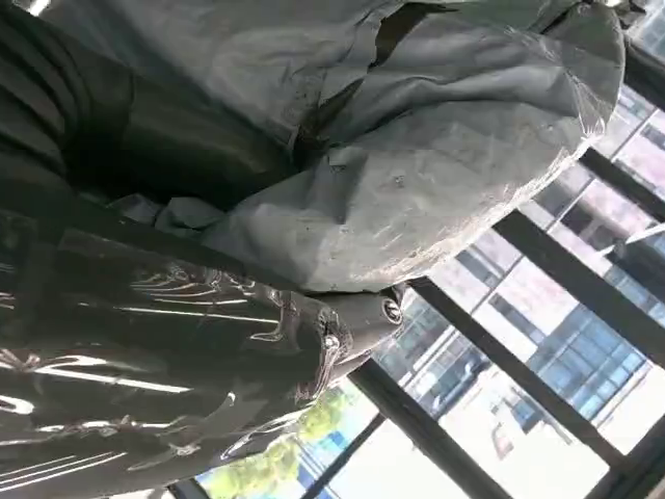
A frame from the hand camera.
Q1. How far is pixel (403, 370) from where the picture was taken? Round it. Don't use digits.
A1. two hundred sixty-seven centimetres

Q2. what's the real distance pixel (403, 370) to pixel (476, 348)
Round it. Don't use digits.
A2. forty-five centimetres

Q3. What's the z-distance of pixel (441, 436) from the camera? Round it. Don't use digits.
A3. two hundred fifty-one centimetres

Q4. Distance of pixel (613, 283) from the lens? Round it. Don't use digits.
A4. two hundred forty centimetres

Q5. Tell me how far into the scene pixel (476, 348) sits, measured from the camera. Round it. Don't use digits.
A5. two hundred fifty-seven centimetres

